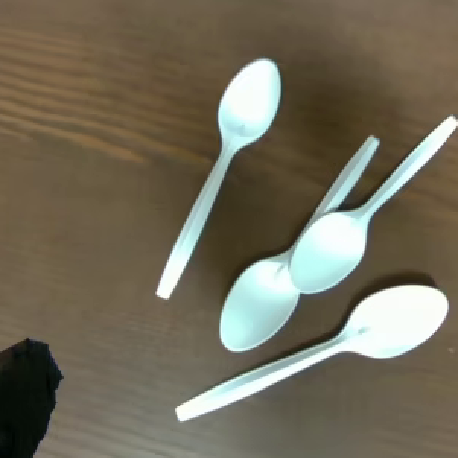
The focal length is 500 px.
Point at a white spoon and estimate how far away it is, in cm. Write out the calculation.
Position in the image: (400, 315)
Opposite edges: (177, 408), (447, 300)
Apparent size = sqrt((447 - 177)**2 + (408 - 300)**2) = 291 px
Actual size ~ 16.8 cm
Distance = focal length * actual size / apparent size = 500 * 16.8 / 291 = 28.9 cm
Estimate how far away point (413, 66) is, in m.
0.36
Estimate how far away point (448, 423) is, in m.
0.29
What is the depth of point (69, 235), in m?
0.30
